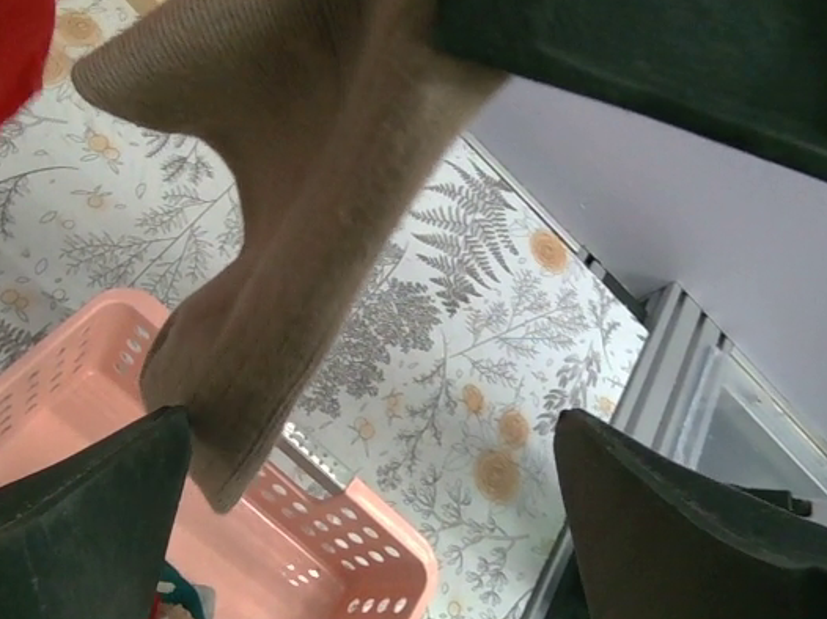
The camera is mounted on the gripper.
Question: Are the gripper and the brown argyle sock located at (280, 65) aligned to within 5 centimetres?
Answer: No

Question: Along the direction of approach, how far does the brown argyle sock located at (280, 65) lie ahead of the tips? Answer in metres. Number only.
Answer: 0.031

